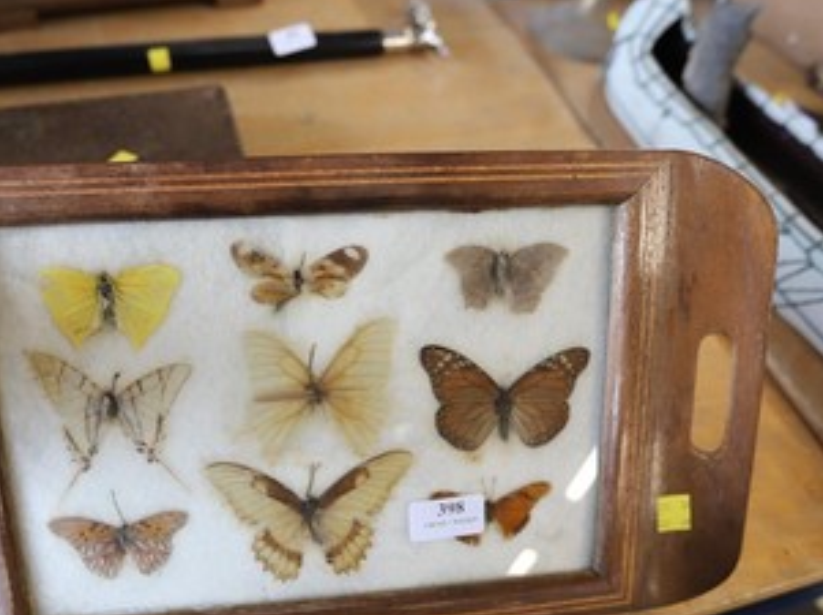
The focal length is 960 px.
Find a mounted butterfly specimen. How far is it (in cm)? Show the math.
Pixel: (310, 512)
Endpoints: (239, 517), (386, 501)
Span in the image = sqrt((386 - 239)^2 + (517 - 501)^2) = 148 px
Actual span ≈ 6.8 cm
Distance = focal length * actual span / span in the image = 960 * 6.8 / 148 = 44.1 cm
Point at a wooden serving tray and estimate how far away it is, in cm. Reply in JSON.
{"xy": [280, 397], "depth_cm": 42.9}
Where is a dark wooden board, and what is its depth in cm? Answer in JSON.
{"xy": [17, 135], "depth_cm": 62.3}
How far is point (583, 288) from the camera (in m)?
0.434
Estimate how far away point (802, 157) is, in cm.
64.0
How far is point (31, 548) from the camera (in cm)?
41.7
